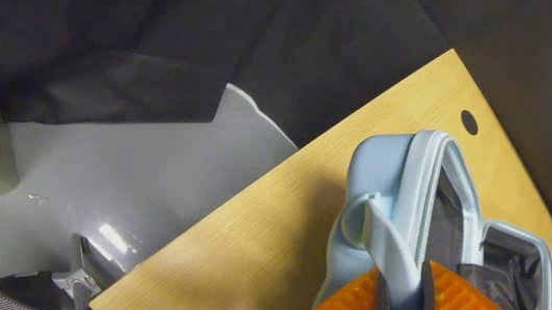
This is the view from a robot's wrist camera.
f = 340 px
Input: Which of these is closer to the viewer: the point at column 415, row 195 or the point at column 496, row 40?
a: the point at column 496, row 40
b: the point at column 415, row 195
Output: b
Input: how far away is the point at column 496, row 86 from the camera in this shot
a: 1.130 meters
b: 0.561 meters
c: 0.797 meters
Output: b
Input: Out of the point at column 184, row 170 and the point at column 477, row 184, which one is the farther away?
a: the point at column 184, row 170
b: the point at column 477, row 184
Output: a
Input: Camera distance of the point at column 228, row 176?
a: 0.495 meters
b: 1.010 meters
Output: b
